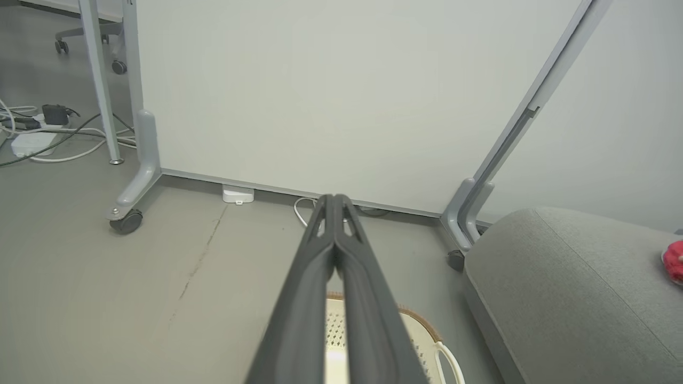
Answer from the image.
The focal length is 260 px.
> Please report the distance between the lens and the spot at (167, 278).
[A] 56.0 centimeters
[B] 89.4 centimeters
A
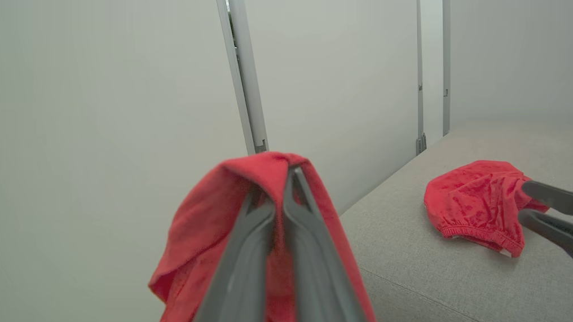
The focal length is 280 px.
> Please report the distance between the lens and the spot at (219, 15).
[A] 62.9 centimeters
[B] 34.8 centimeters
A
